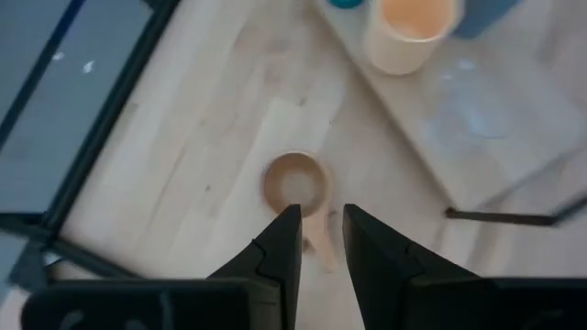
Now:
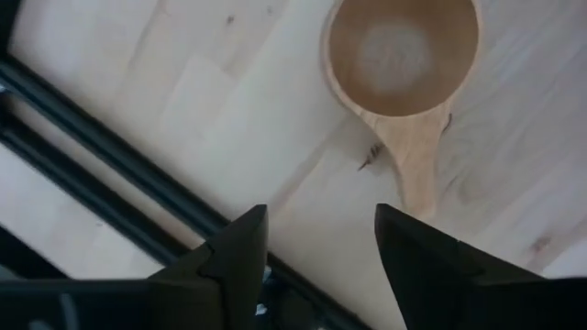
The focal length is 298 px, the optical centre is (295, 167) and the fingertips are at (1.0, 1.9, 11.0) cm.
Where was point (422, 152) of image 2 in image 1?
[321, 233]
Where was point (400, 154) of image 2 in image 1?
[312, 237]
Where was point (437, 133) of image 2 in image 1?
[325, 221]
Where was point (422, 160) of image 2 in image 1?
[323, 238]
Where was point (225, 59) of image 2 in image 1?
[207, 210]
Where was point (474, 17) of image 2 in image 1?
[320, 170]
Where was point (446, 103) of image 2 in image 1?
[323, 206]
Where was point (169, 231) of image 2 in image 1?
out of view
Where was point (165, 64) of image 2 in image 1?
[170, 220]
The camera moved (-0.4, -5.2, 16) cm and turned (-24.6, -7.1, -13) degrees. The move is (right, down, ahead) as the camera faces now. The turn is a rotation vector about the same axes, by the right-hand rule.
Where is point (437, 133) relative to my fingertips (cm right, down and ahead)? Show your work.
Match in image 1: (325, 221)
Lens distortion: small
Corrected for the turn = (325, 221) rotated by (24.6, 7.1, 13) degrees = (365, 102)
Parallax in x = 365 − 437 = -72 px
Pixels from centre = 365 − 295 = 70 px
Depth = (focal length × move right − pixels from centre × move ahead) ÷ parallax = (298 × (-0.4) − 70 × 16) ÷ (-72) = (-119.2 − 1120) ÷ (-72) = -1239.2 ÷ (-72) = 17.2 cm
Right of the camera = (x − centre x) × depth ÷ focal length = (437 − 295) × 17.2 ÷ 298 = 8.2 cm
Down from the camera = (y − centre y) × depth ÷ focal length = (133 − 167) × 17.2 ÷ 298 = -2.0 cm
Offset = (right, down, depth) − fingertips = (8.2, -2.0, 17.2) − (1.0, 1.9, 11.0) = (7.2, -3.9, 6.2) cm
Between the fingers? no
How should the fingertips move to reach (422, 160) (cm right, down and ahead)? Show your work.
Match in image 1: (323, 238)
Lens distortion: small
Corrected for the turn = (323, 238) rotated by (24.6, 7.1, 13) degrees = (358, 118)
Parallax in x = 358 − 422 = -64 px
Pixels from centre = 358 − 295 = 63 px
Depth = (focal length × move right − pixels from centre × move ahead) ÷ parallax = (298 × (-0.4) − 63 × 16) ÷ (-64) = (-119.2 − 1008) ÷ (-64) = -1127.2 ÷ (-64) = 17.6 cm
Right of the camera = (x − centre x) × depth ÷ focal length = (422 − 295) × 17.6 ÷ 298 = 7.5 cm
Down from the camera = (y − centre y) × depth ÷ focal length = (160 − 167) × 17.6 ÷ 298 = -0.4 cm
Offset = (right, down, depth) − fingertips = (7.5, -0.4, 17.6) − (1.0, 1.9, 11.0) = (6.5, -2.3, 6.6) cm
Between the fingers? no
